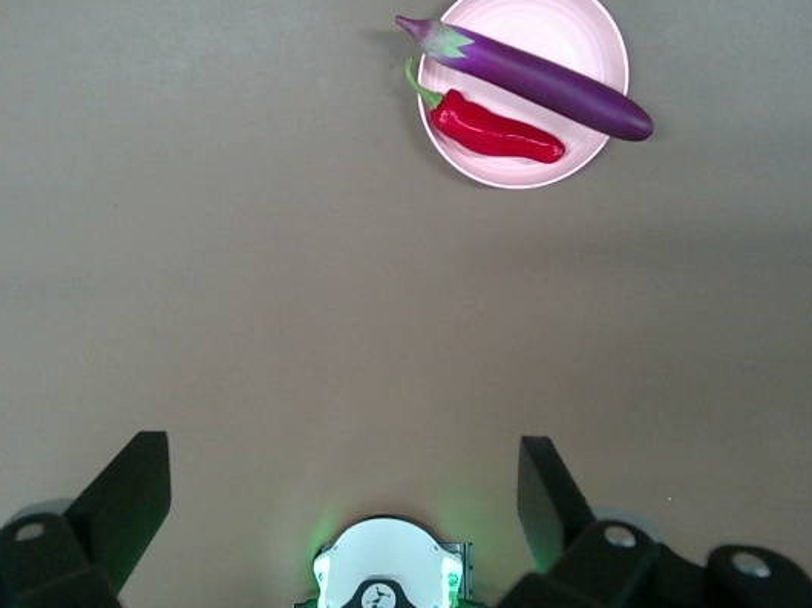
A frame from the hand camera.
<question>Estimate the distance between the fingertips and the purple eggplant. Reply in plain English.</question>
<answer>Something like 0.450 meters.</answer>
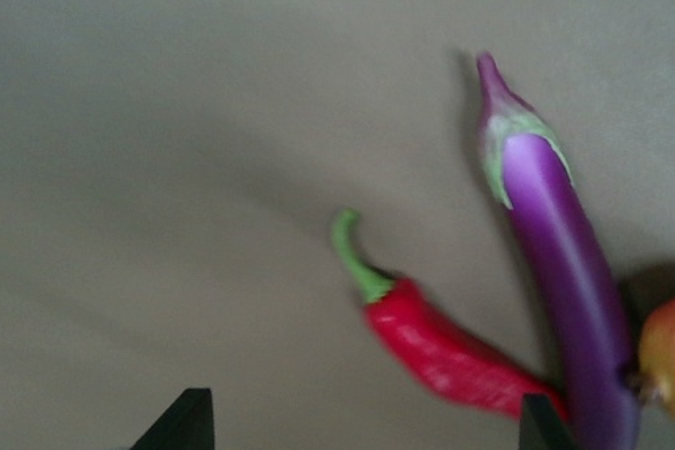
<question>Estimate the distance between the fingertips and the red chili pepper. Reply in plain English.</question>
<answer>Something like 0.134 meters.</answer>
